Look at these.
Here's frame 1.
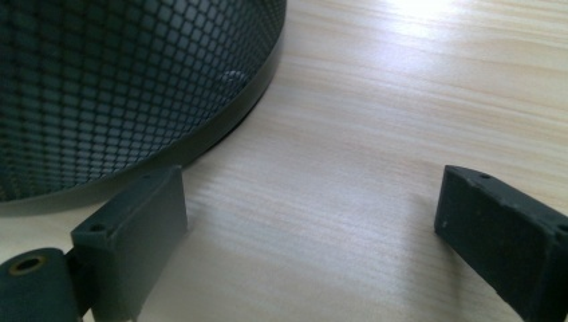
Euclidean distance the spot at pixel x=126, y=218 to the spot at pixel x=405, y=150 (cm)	10
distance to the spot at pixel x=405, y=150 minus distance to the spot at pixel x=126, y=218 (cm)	5
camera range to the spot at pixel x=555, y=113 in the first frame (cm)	13
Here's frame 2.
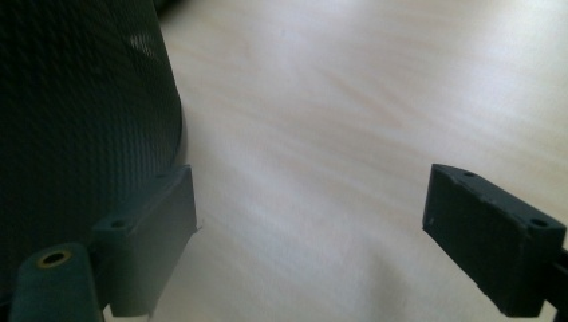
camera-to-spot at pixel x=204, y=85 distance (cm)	19
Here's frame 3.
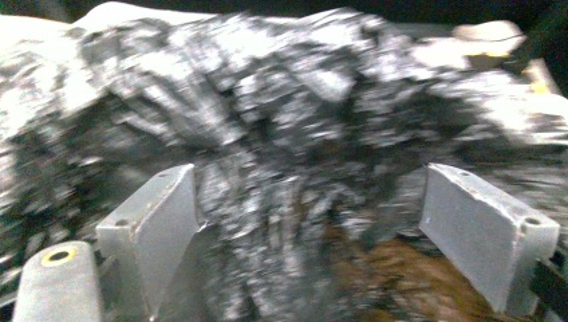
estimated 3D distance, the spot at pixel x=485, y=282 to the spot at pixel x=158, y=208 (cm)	9
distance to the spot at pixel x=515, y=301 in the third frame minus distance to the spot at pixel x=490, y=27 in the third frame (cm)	-150
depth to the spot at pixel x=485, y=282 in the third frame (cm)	7
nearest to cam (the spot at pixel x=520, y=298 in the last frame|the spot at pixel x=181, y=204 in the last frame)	spot at pixel x=520, y=298 in the last frame
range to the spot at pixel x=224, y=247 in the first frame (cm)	10
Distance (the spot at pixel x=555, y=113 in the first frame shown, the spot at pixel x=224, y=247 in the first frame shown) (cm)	15
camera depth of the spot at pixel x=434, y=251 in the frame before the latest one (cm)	13
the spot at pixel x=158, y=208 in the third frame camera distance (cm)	8
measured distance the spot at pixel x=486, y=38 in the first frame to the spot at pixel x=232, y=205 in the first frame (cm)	15
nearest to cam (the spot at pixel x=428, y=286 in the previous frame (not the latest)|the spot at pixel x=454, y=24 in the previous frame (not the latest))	spot at pixel x=428, y=286 in the previous frame (not the latest)
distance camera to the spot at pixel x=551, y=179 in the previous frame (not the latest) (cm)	15
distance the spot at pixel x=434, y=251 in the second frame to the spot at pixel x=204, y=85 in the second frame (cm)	16
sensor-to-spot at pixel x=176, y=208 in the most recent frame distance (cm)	9
